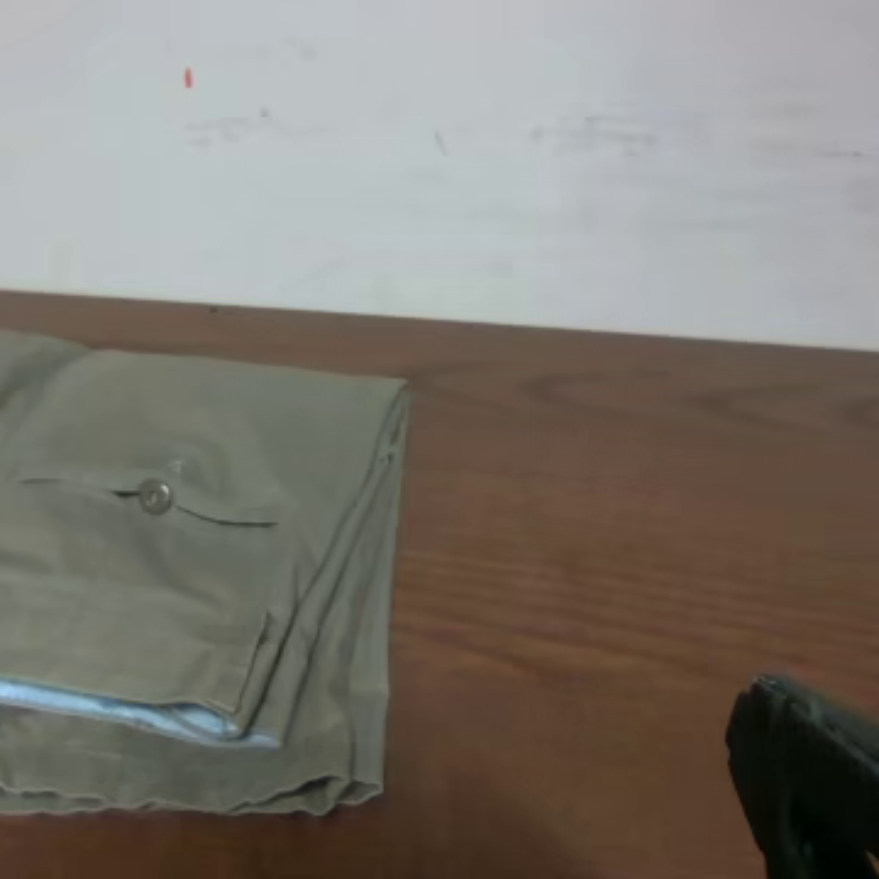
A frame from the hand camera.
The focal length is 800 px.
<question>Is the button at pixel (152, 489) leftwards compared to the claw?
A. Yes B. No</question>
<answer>A</answer>
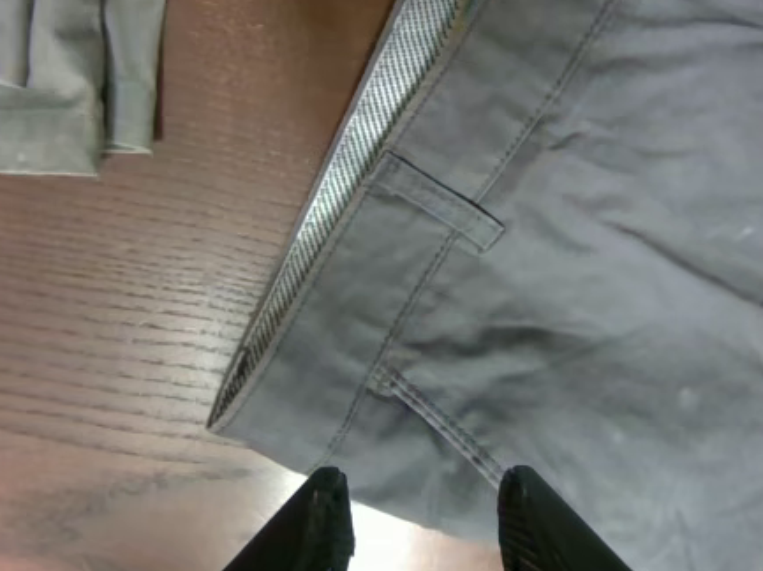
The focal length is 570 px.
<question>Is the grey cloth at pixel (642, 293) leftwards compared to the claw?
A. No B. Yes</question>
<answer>A</answer>
